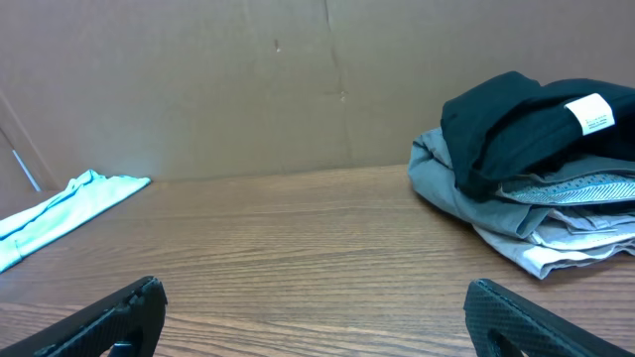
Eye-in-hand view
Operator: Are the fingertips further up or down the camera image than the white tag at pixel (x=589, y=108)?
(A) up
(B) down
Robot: B
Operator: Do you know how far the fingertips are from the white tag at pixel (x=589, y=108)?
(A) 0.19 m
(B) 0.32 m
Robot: B
